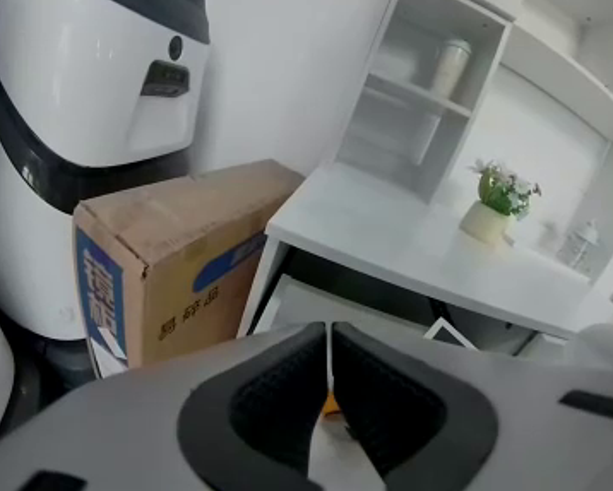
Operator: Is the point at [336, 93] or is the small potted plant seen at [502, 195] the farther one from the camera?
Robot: The point at [336, 93], by depth.
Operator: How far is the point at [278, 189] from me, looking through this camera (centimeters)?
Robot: Around 61.0 cm.
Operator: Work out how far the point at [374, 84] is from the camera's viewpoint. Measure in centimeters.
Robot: That's 58.1 cm.
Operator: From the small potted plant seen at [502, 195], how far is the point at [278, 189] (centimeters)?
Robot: That's roughly 50.8 cm.
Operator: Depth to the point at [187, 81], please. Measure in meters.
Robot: 0.517 m.
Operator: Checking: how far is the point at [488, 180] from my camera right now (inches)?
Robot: The depth is 18.6 in.
